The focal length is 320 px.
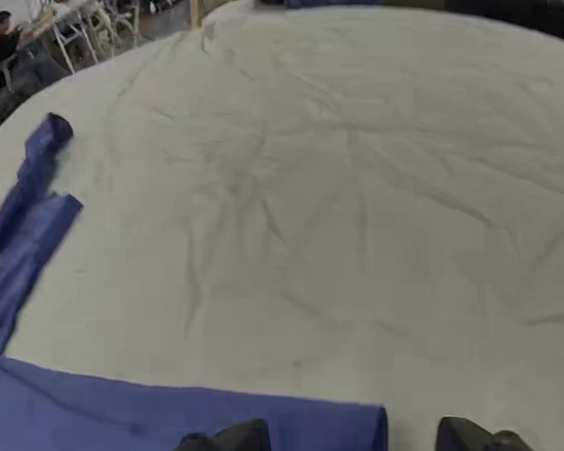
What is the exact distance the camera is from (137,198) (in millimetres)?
244

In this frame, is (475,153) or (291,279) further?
(475,153)

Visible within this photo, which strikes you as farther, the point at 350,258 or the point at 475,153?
the point at 475,153

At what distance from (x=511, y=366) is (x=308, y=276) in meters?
0.11

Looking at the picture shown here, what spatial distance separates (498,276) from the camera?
0.14 metres

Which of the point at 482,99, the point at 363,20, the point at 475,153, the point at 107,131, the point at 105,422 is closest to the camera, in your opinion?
the point at 105,422

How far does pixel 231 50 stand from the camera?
1.443 feet

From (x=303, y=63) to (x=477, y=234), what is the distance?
11.40 inches

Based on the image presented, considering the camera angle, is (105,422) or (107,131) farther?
(107,131)

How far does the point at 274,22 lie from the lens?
519 mm

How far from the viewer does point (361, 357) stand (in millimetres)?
129

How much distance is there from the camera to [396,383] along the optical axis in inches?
4.63

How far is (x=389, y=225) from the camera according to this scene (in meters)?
0.17

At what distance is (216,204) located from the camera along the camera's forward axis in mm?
216

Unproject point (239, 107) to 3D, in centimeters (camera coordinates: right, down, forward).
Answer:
(-4.5, -11.5, 30.3)

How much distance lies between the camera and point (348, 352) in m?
0.13

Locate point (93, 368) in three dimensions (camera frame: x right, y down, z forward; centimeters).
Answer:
(-11.5, 7.5, 15.7)

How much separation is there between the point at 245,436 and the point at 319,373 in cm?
5.3

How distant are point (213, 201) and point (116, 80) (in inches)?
18.08

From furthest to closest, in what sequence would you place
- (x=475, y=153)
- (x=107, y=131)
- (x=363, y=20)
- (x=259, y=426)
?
(x=363, y=20) → (x=107, y=131) → (x=475, y=153) → (x=259, y=426)

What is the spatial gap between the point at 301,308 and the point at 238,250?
0.180 ft

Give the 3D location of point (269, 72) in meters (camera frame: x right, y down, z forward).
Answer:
(-0.021, -0.175, 0.348)

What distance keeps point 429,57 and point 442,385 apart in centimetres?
36.6
